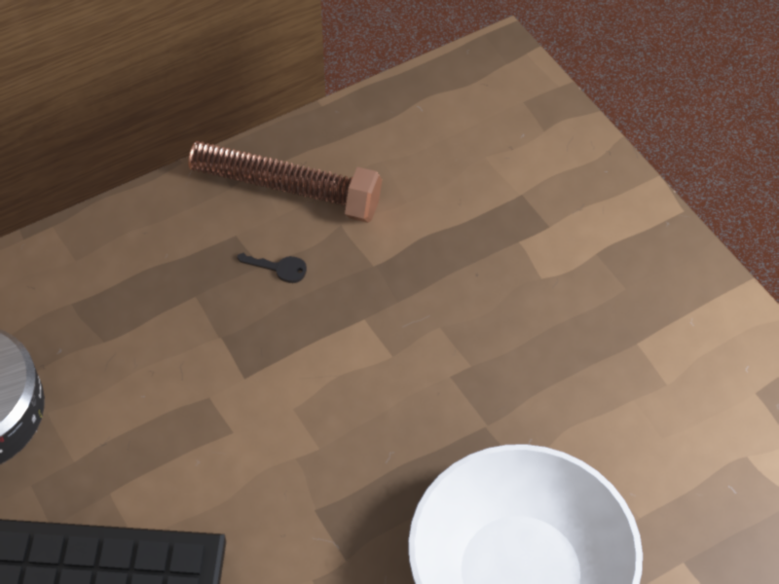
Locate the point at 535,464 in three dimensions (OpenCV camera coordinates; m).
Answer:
(0.080, 0.095, 0.751)

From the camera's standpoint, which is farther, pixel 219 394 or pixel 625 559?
pixel 219 394

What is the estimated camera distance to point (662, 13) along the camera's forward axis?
2233mm

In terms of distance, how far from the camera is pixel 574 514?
749 mm

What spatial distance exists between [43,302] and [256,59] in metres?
0.585

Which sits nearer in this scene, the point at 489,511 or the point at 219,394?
the point at 489,511

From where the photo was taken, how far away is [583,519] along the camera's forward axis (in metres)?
0.746

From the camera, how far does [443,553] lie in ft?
2.413

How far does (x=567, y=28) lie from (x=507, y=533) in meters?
1.581

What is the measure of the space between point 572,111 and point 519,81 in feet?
0.146

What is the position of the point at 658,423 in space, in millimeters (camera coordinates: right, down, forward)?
(157, 77, 795)

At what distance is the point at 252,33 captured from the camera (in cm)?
133.9

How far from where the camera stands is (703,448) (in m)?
0.785

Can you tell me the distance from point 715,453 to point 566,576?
0.395 ft

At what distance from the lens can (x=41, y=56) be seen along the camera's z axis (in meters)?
1.217

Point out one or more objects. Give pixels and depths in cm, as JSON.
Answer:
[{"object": "key", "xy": [281, 267], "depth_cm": 85.4}]

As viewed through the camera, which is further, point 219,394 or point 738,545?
point 219,394

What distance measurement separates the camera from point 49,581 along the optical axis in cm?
72.0
